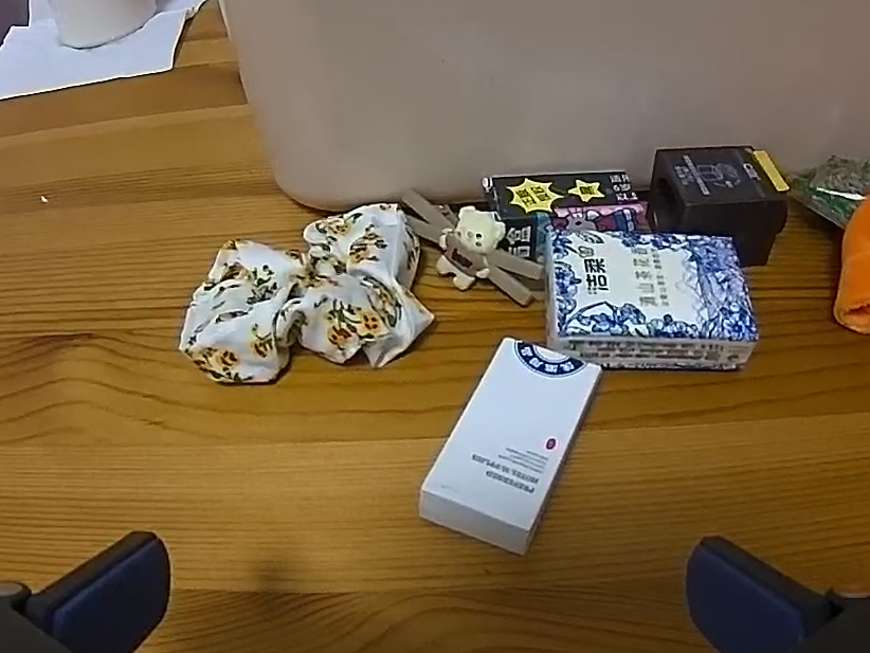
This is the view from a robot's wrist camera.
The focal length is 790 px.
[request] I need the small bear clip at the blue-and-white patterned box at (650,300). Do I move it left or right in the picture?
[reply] right
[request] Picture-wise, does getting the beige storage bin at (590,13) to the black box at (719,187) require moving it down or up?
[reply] down
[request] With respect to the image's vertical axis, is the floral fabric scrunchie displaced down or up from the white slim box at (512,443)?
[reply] up
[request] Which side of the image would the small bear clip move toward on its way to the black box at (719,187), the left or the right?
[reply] right
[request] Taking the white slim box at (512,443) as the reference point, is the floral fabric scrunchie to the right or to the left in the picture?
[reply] left
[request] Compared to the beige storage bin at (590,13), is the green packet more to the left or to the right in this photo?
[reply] right
